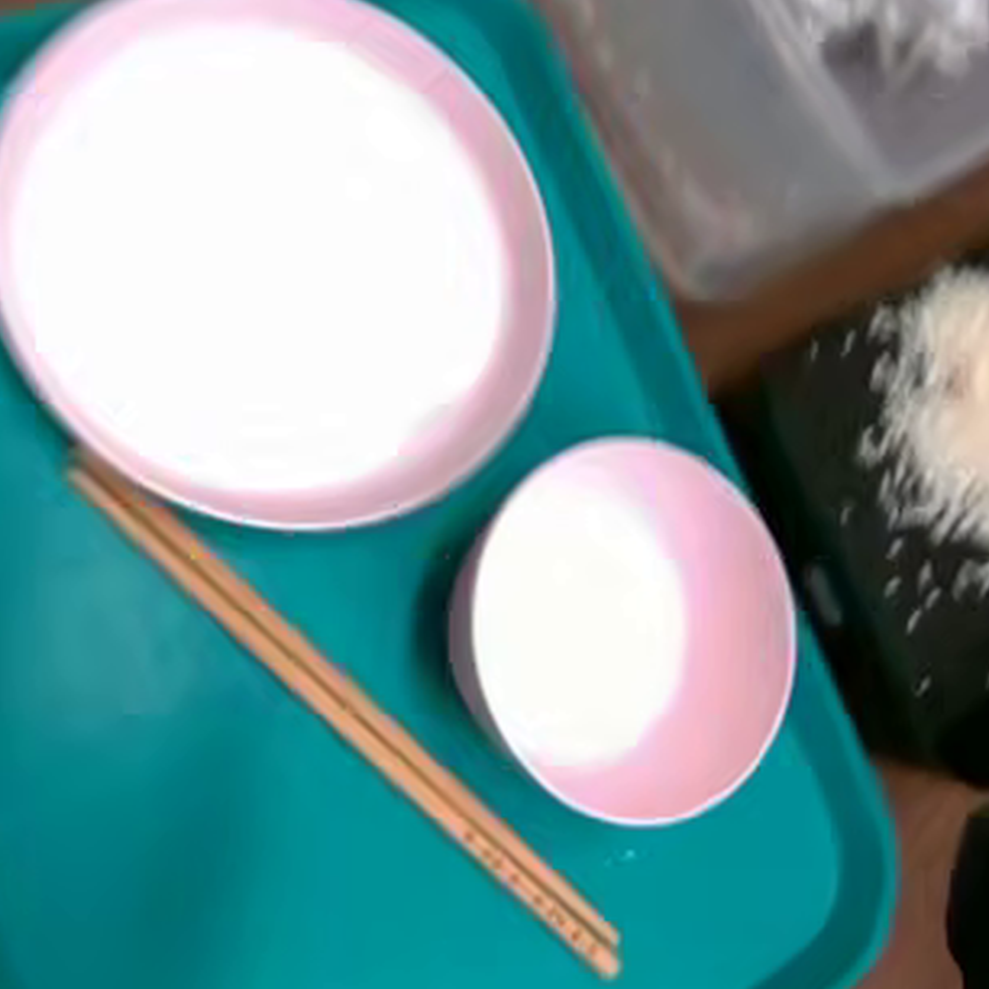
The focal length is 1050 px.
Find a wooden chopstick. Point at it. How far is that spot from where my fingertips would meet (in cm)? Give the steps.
Where the fingertips would meet: pixel (443, 844), depth ≈ 9.5 cm
Wooden chopstick: pixel (214, 586), depth ≈ 32.5 cm
Ahead = object depth − fingertip depth = 32.5 − 9.5 = 23.0 cm
Right of the fingertips ≈ -7.3 cm
Down from the fingertips ≈ 0.1 cm
Distance = √(ahead² + right² + down²) = √(23.0² + (-7.3)² + 0.1²) = 24.1 cm
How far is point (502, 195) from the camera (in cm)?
37.9
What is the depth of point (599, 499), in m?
0.357
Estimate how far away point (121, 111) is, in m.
0.334
